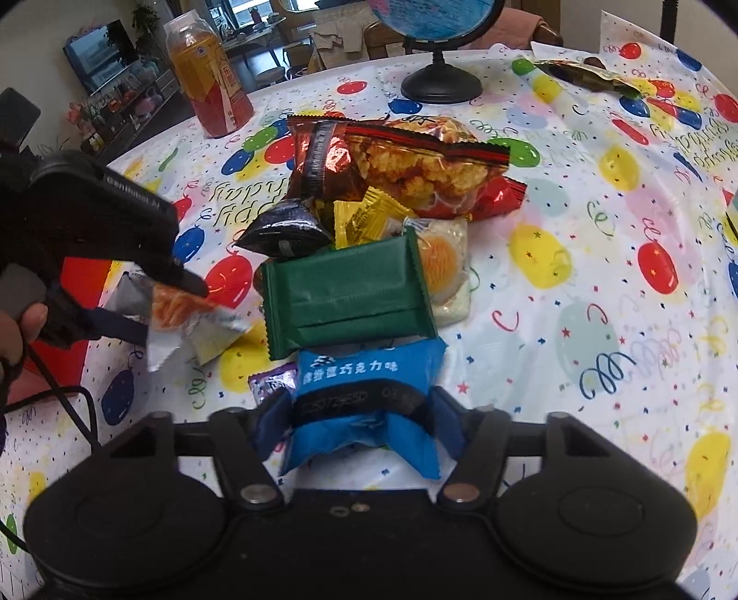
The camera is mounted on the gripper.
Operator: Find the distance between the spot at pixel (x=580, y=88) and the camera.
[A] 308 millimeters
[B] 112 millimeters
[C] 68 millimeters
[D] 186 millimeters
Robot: A
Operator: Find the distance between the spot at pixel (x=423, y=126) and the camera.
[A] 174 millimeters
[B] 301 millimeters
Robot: A
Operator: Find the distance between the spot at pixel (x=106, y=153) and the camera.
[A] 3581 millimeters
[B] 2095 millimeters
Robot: B
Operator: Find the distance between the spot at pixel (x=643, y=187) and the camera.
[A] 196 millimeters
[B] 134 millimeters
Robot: A
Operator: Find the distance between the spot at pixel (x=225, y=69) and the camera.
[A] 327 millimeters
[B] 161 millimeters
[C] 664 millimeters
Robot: A
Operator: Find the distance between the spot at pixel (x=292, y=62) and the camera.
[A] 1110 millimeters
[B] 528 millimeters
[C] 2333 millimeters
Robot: C
